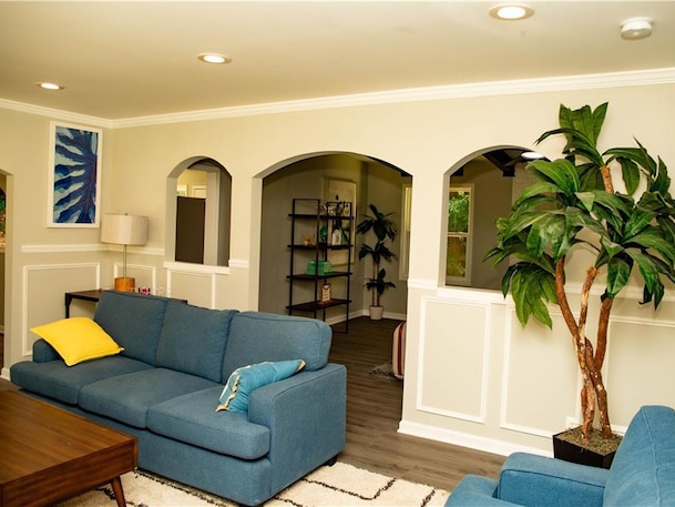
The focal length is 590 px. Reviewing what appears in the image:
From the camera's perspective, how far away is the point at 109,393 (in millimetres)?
3472

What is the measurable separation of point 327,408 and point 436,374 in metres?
1.05

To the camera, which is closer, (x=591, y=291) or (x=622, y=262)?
(x=622, y=262)

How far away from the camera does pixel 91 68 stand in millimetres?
3835

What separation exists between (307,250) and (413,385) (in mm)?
3786

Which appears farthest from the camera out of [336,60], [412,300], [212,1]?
[412,300]

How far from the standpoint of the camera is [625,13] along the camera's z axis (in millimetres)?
2556

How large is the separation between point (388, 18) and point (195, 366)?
2.43 meters

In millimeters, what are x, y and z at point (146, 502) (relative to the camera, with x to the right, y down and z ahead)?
(-990, 1289, 3073)

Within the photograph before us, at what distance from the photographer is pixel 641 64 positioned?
3290 millimetres

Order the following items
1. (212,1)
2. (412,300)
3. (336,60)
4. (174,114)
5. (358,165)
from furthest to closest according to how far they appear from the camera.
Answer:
(358,165)
(174,114)
(412,300)
(336,60)
(212,1)

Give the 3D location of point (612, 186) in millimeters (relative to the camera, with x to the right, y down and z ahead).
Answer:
(1499, -363, 3209)

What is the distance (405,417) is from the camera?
4274 mm

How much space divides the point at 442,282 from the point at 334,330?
157 inches

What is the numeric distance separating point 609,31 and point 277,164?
2.76 meters

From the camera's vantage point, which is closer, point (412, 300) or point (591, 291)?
point (591, 291)

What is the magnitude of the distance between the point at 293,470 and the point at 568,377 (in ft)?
5.94

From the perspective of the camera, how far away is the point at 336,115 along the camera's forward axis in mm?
4492

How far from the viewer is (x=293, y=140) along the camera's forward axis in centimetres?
471

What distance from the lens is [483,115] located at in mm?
3931

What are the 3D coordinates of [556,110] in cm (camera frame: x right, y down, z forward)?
(137, -90, 369)

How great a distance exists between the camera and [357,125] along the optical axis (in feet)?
14.4

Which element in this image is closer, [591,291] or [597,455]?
[597,455]
